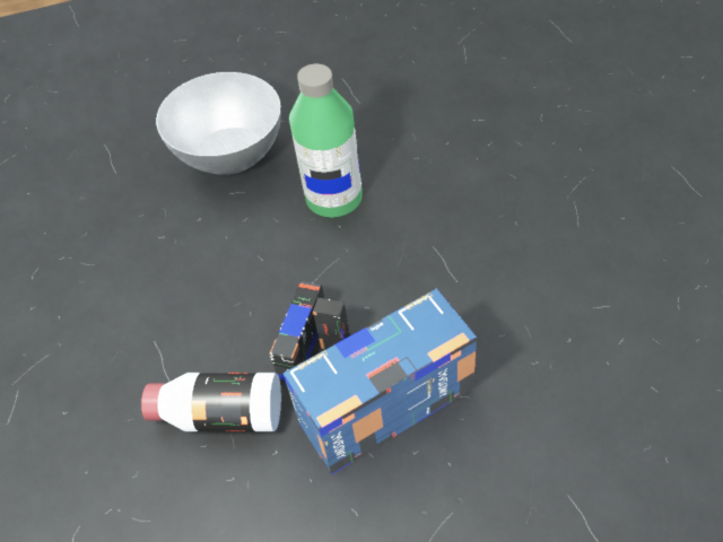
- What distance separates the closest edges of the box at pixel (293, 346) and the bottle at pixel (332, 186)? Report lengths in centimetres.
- ~11 cm
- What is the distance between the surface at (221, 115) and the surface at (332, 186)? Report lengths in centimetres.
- ~19 cm
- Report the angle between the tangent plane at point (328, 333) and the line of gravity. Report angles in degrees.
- ~0 degrees
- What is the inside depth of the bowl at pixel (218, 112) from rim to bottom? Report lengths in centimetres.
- ~5 cm
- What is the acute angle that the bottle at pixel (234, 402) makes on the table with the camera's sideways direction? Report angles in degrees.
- ~3 degrees
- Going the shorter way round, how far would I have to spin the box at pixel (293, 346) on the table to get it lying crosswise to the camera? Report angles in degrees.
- ~73 degrees
